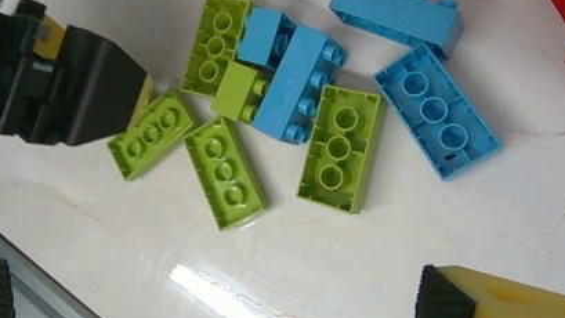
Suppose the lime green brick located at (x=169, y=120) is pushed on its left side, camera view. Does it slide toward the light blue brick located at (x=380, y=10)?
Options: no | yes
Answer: yes
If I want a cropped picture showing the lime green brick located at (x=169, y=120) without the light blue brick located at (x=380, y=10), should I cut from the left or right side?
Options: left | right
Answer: right
